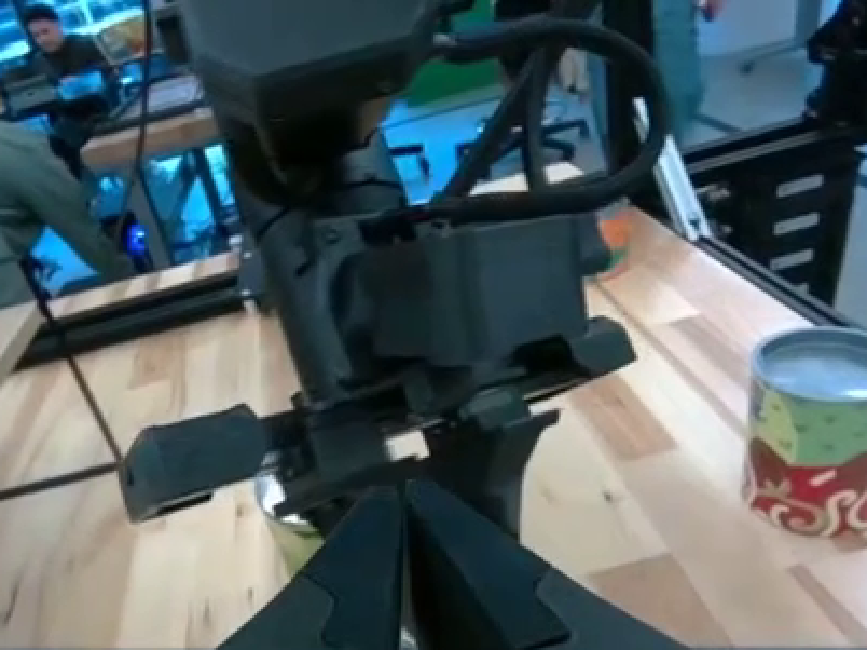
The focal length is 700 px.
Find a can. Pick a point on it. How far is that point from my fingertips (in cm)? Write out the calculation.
Where the fingertips would meet: at (397, 514), depth ≈ 11.0 cm
Can: at (831, 372), depth ≈ 34.1 cm
Forward = object depth - fingertip depth = 34.1 - 11.0 = 23.1 cm
Right of the fingertips ≈ 23.5 cm
Down from the fingertips ≈ -2.9 cm
Straight-line distance = √(forward² + right² + down²) = √(23.1² + 23.5² + (-2.9)²) = 33.1 cm
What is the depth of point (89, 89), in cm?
355.9
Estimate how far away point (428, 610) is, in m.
0.09
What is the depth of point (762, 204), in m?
0.73
